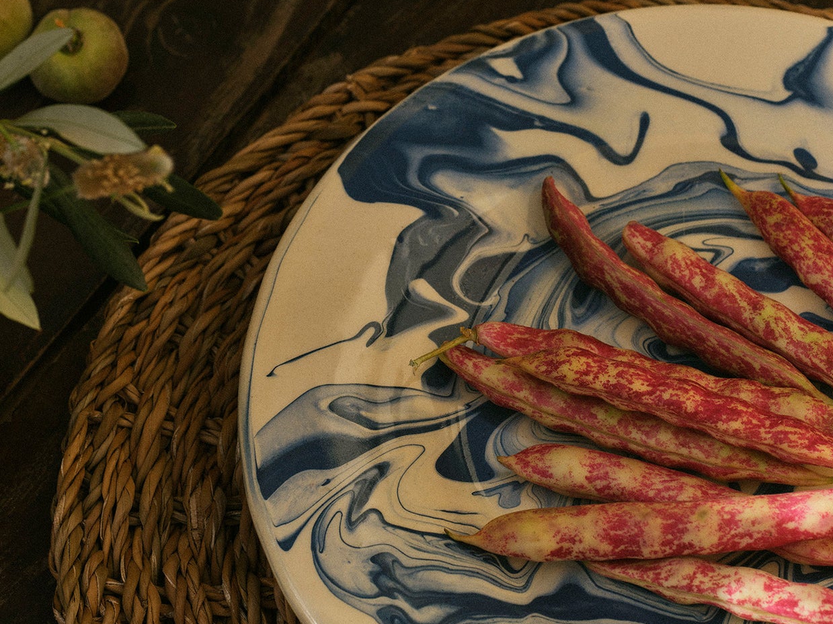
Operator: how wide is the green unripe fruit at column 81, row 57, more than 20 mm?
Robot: yep
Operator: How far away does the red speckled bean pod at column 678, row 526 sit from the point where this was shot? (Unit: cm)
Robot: 54.0 cm or so.
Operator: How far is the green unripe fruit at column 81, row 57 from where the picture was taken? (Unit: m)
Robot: I'd say 0.647 m.
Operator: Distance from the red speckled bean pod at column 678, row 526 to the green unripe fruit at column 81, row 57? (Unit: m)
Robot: It comes to 0.271 m.
